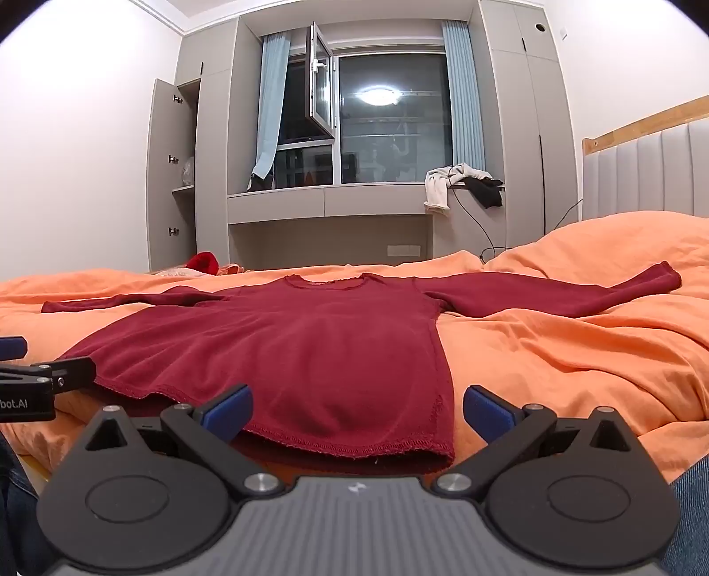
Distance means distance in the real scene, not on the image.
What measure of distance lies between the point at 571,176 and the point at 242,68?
258.5cm

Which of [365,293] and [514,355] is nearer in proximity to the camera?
[514,355]

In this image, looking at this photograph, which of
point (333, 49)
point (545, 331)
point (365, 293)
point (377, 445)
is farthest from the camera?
point (333, 49)

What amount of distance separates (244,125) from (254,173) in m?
0.488

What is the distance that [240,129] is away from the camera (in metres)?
2.122

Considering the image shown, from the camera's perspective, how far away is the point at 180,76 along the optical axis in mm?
1881

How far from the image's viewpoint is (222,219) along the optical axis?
2115mm

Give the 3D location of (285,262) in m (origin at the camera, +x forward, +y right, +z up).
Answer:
(2.624, -0.600, 0.420)

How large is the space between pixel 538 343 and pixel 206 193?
238.6 cm

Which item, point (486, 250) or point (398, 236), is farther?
point (398, 236)

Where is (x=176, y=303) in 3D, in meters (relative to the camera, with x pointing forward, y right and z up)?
(0.524, -0.326, 0.019)

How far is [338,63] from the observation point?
2397mm

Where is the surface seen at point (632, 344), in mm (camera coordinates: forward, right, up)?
(218, 245, -28)

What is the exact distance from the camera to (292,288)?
602mm

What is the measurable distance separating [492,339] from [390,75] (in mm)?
3123

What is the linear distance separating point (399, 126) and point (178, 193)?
198.7 centimetres

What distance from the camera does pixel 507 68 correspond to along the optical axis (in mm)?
1626

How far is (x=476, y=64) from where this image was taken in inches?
77.52

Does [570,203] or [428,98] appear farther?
[428,98]

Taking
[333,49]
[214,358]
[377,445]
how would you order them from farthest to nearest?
[333,49] > [214,358] > [377,445]

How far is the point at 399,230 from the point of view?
8.061ft

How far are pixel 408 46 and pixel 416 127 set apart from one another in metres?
0.817

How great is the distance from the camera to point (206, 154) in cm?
201.7
